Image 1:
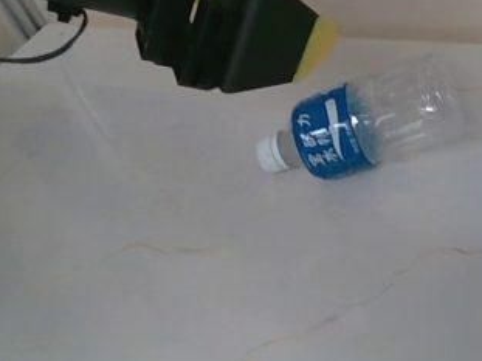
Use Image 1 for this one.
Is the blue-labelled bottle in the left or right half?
Right
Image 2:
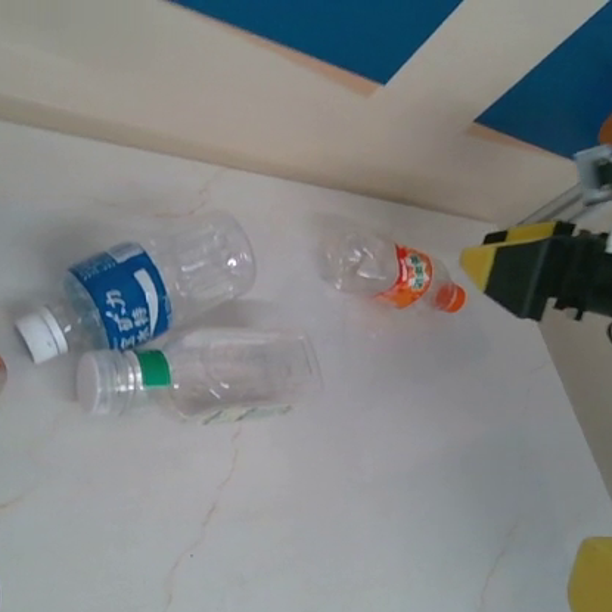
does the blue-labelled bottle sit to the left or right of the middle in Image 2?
Left
